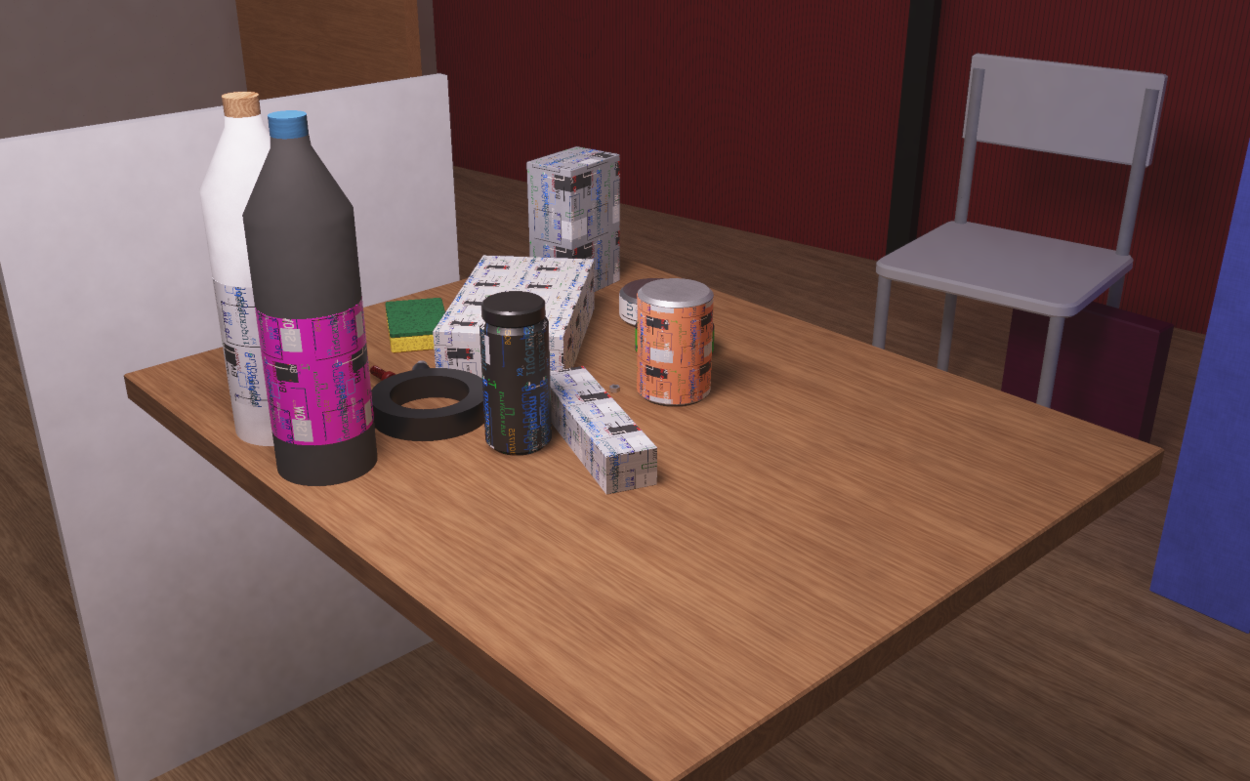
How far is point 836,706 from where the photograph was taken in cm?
198.9

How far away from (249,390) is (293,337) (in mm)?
132

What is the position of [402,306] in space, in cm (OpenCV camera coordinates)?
(-25.2, -9.6, 136.7)

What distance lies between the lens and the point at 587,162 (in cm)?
141.0

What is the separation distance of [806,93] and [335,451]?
324.5 centimetres

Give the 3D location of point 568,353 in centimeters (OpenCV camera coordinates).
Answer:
(-5.7, -3.7, 123.3)

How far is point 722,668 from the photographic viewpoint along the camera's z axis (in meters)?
0.817

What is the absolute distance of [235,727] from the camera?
1.912 m

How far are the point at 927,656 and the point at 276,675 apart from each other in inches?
43.33

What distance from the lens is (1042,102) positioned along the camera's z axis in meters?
2.664

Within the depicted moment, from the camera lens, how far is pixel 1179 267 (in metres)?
3.434

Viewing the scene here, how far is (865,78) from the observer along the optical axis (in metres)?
3.839

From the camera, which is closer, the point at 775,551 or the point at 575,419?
the point at 775,551

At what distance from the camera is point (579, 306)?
1.297m

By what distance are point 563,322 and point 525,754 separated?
92.6 centimetres

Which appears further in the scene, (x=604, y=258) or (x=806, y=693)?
(x=604, y=258)

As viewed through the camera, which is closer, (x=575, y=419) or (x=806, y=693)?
(x=806, y=693)
